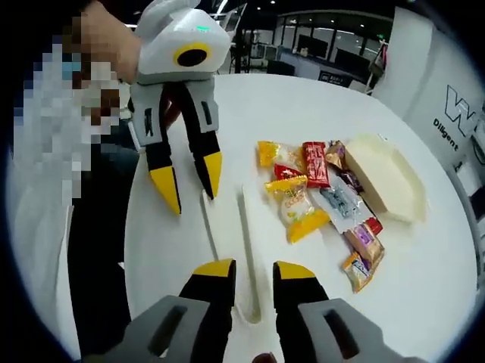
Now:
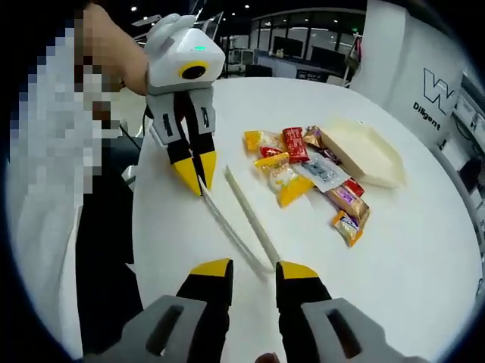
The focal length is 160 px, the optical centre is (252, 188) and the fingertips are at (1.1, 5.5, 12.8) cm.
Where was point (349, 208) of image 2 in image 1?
[364, 250]
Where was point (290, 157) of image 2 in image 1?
[308, 182]
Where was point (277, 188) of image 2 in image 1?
[288, 221]
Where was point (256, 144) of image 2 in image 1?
[270, 160]
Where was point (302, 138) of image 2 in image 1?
[324, 156]
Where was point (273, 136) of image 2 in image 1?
[291, 151]
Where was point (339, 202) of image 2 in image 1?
[355, 242]
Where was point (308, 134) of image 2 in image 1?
[331, 151]
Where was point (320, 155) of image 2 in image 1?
[341, 180]
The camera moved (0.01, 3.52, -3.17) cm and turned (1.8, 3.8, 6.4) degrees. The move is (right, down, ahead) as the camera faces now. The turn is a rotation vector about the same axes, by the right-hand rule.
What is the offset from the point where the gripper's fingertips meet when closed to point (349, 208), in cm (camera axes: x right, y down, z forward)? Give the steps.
Same point in image 1: (364, 250)
Lens distortion: too large to triangulate
Estimated depth ≈ 17.5 cm
Right of the camera ≈ 12.3 cm
Down from the camera ≈ 2.5 cm
Offset = (right, down, depth) - fingertips = (12.3, 2.5, 17.5) - (1.1, 5.5, 12.8) = (11.2, -3.0, 4.7) cm
If I closed now, would that point be between the fingertips? no
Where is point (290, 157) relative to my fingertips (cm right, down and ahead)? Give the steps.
Same point in image 1: (308, 182)
Lens distortion: small
With the camera's turn undone = (308, 182) rotated by (-1.8, -3.8, -6.4) degrees = (296, 182)
Shift in y = 182 - 157 = 25 px
Pixels from centre = 182 - 188 = -6 px
Depth = (focal length · move down - pixels from centre · move ahead) / shift = (160 · 3.52 - (-6) · (-3.17)) / 25 = (563.2 - 19.02) / 25 = 544.18 / 25 = 21.8 cm
Right of the camera ≈ 5.4 cm
Down from the camera ≈ -4.4 cm
Offset = (right, down, depth) - fingertips = (5.4, -4.4, 21.8) - (1.1, 5.5, 12.8) = (4.3, -9.9, 9.0) cm
If I closed now, would that point be between the fingertips? no
